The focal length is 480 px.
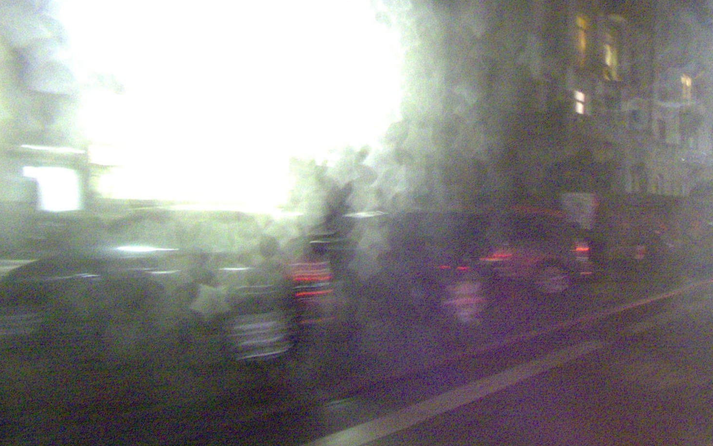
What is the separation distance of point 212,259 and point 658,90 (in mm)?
34162

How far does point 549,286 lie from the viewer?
849 centimetres

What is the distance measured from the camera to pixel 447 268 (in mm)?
6465

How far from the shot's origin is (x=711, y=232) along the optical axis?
1876 cm

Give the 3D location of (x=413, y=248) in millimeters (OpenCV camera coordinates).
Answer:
(797, 336, 6618)

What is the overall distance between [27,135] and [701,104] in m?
40.8

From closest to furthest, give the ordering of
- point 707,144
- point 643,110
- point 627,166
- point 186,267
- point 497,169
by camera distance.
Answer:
1. point 186,267
2. point 497,169
3. point 627,166
4. point 643,110
5. point 707,144

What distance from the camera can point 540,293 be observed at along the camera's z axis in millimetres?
8561

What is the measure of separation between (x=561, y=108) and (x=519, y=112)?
1.73m

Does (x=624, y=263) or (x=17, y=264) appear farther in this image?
(x=624, y=263)

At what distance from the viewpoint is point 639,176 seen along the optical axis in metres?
29.4

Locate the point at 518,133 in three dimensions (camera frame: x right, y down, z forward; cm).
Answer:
(713, -377, 2089)

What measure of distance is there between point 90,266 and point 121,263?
307 mm

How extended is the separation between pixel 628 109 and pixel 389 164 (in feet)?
56.6

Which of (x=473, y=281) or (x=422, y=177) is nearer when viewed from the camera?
(x=473, y=281)

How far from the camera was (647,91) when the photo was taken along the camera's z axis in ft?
97.4

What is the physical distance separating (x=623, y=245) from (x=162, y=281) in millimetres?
13412

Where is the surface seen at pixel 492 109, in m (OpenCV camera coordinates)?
(5.61, -4.48, 19.56)

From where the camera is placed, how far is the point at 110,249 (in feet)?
18.1

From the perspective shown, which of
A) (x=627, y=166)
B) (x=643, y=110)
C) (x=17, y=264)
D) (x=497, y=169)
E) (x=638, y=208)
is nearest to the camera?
(x=17, y=264)

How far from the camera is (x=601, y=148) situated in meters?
21.6

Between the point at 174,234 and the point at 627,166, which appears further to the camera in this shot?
the point at 627,166

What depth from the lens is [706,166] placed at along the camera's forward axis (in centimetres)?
3413
